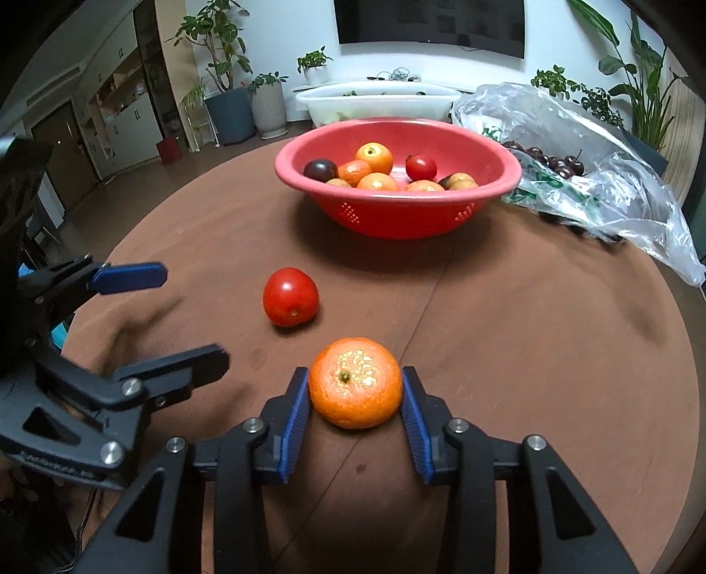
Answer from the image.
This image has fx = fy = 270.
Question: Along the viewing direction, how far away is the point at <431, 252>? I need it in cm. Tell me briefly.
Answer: Maybe 17.0 centimeters.

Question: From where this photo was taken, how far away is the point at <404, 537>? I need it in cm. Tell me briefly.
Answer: About 8.3 centimeters from the camera.

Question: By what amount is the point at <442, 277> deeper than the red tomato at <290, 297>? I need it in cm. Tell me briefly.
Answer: 2.3 centimeters more distance.

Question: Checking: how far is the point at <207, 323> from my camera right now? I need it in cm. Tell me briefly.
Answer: About 15.3 centimeters.

